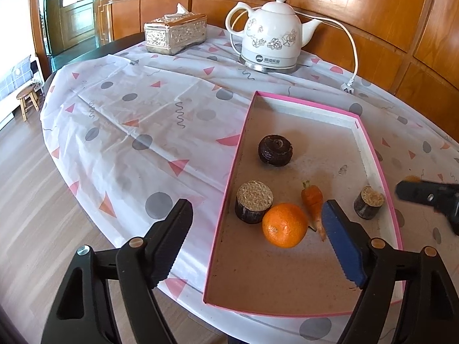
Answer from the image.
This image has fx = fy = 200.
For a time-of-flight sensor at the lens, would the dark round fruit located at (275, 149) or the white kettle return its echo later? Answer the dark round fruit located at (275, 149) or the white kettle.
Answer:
The white kettle.
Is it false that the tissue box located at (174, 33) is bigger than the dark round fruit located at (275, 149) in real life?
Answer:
No.
